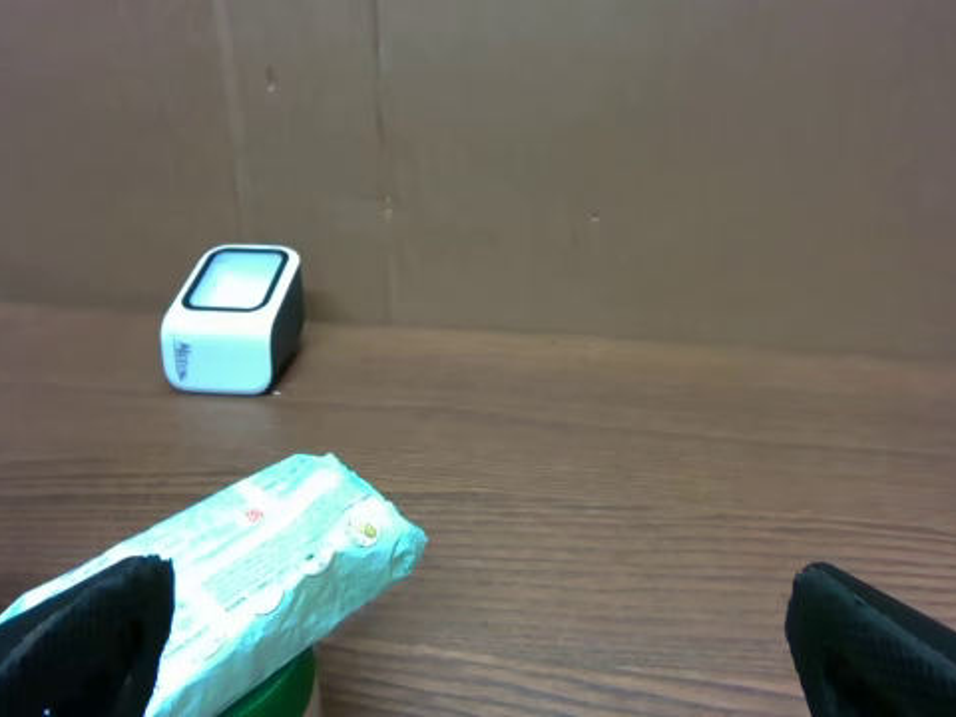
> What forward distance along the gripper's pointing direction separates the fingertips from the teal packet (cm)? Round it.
9 cm
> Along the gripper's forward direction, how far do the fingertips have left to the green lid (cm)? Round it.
6 cm
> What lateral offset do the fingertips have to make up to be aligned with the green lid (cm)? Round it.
left 6 cm
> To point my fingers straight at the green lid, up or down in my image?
down
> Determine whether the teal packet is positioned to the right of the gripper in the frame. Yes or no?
no
